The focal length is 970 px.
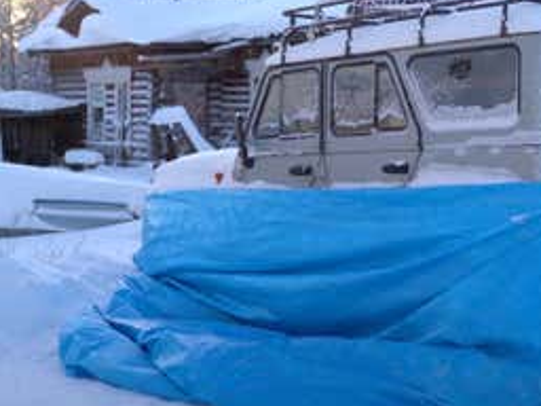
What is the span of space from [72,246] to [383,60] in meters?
5.85

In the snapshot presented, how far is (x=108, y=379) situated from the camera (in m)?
5.63

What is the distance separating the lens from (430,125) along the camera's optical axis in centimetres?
568

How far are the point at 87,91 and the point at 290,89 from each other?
861 inches

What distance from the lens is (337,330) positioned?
17.5ft

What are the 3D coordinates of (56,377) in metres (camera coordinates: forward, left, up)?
(5.84, 1.27, -1.03)

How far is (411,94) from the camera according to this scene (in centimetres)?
575

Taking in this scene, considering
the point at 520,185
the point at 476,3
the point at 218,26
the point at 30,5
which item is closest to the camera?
the point at 520,185

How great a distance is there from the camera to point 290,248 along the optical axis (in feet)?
18.3

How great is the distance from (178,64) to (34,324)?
17.5m

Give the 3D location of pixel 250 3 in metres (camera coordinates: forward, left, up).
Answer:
(26.24, 0.53, 5.38)

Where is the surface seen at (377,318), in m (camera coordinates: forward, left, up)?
(5.16, -0.57, -0.62)

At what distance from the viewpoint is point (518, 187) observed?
4.90 m

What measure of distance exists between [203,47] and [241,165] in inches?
690

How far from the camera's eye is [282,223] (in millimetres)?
5677

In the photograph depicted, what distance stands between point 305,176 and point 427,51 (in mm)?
1219

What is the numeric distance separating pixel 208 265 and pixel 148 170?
708 inches

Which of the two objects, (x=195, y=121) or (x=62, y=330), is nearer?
(x=62, y=330)

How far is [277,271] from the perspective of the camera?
562 centimetres

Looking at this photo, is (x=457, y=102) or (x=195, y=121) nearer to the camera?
(x=457, y=102)

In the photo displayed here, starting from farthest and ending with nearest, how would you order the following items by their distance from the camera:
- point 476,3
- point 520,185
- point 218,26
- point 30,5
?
point 30,5 > point 218,26 > point 476,3 > point 520,185

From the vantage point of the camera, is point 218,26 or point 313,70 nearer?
point 313,70

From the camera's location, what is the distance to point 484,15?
5517 millimetres
